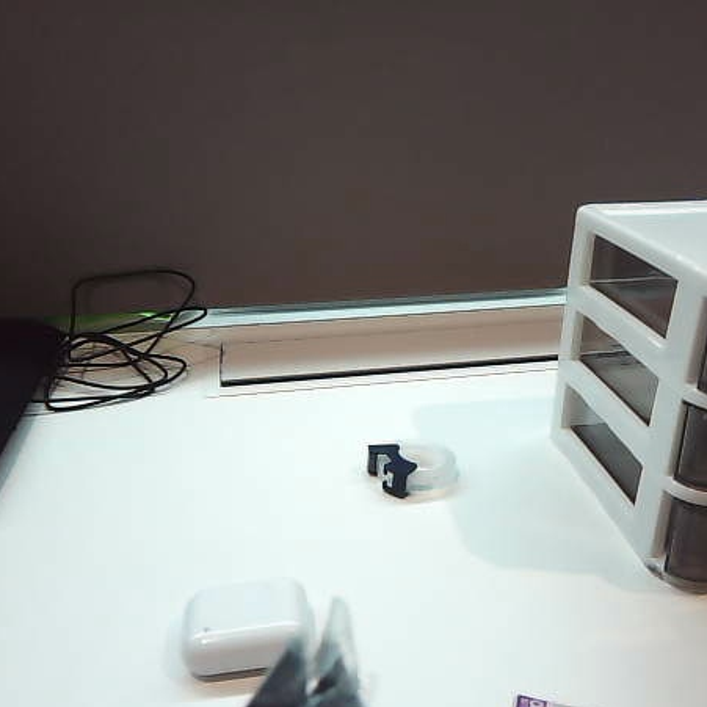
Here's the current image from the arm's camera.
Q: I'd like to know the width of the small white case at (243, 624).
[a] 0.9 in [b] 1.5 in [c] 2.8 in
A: [b] 1.5 in
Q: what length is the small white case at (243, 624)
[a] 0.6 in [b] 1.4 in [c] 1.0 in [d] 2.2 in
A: [d] 2.2 in
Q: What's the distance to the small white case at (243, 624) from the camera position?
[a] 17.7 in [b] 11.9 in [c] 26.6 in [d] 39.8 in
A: [b] 11.9 in
